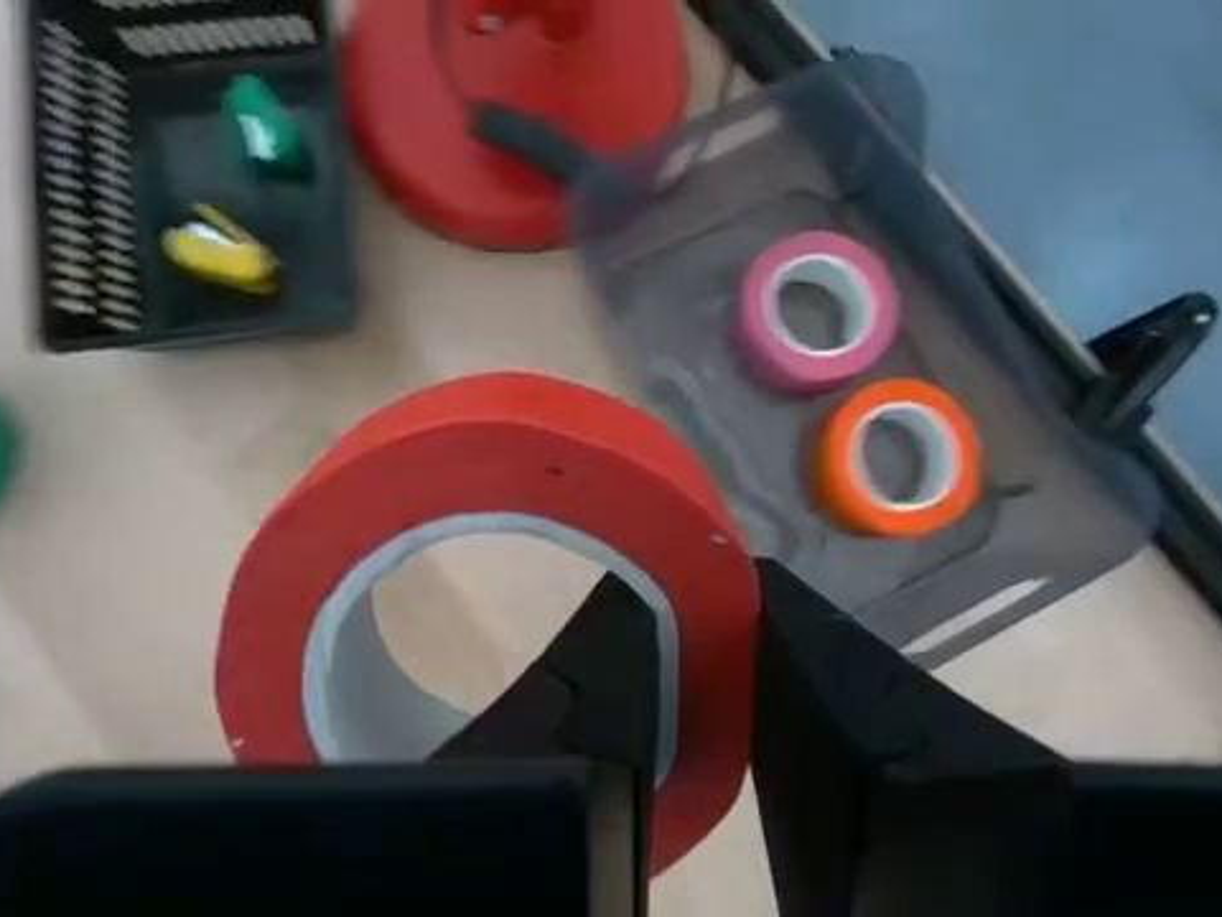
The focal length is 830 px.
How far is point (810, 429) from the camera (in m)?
0.351
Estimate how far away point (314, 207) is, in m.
0.354
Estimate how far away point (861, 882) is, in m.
0.063
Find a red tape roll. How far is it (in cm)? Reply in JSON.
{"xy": [510, 444], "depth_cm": 8.3}
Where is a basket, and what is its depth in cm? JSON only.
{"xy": [136, 62], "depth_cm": 35.0}
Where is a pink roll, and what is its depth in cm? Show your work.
Pixel: (821, 258)
Endpoints: (739, 312), (899, 312)
Size in pixels = 899 - 739 = 160 px
Actual size ~ 6.4 cm
Depth = focal length * actual size / size in pixels = 830 * 6.4 / 160 = 33.2 cm
